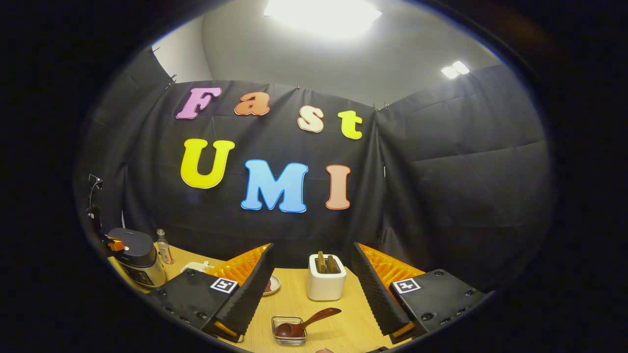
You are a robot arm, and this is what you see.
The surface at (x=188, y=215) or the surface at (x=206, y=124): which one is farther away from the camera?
The surface at (x=206, y=124).
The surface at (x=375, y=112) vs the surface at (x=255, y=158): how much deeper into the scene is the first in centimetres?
42.0 centimetres.
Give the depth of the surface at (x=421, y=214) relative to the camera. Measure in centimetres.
71.8 centimetres.
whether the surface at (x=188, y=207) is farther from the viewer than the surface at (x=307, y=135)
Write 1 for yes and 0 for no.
0
